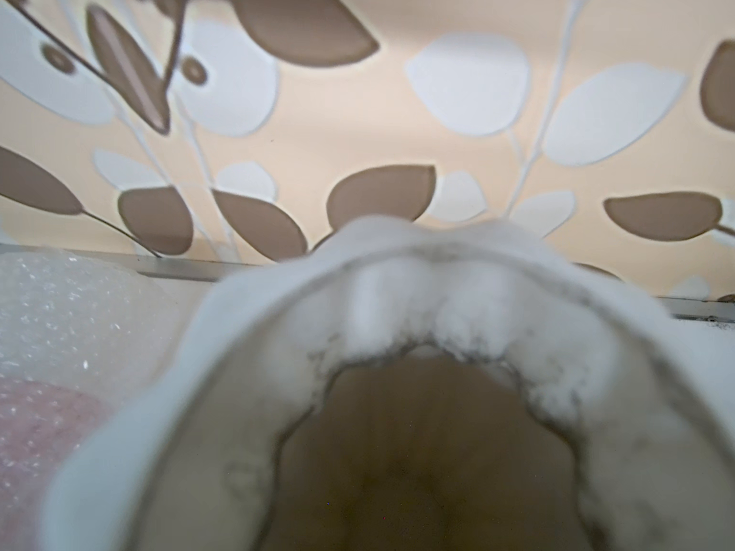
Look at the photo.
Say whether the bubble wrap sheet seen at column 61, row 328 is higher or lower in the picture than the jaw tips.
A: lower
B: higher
B
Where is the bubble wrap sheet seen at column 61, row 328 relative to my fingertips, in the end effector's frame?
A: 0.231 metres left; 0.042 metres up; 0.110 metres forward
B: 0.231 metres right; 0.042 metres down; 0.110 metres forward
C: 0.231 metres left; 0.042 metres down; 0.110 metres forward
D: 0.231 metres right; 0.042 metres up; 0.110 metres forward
C
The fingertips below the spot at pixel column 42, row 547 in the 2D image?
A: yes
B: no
B
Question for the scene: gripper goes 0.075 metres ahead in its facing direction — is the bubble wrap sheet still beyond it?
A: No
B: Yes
B
